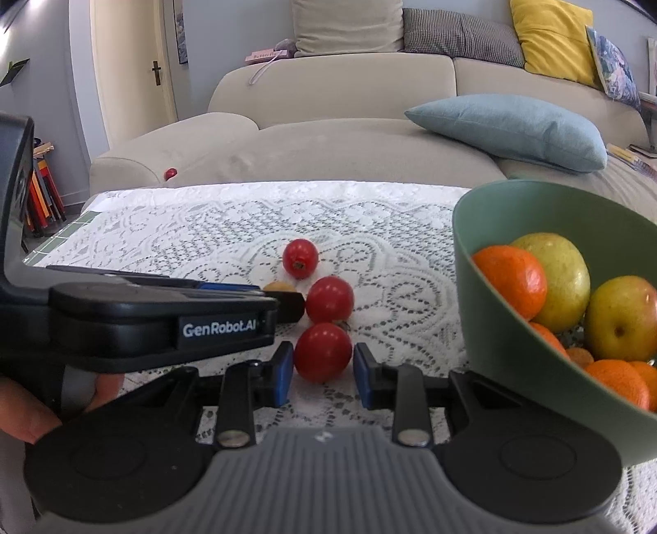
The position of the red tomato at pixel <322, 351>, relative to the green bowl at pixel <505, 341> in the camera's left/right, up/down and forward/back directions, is 0.059 metres to the left, 0.012 metres down and 0.048 metres forward.
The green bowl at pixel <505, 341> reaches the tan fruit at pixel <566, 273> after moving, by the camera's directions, 0.076 metres to the right, 0.023 metres up and 0.046 metres forward.
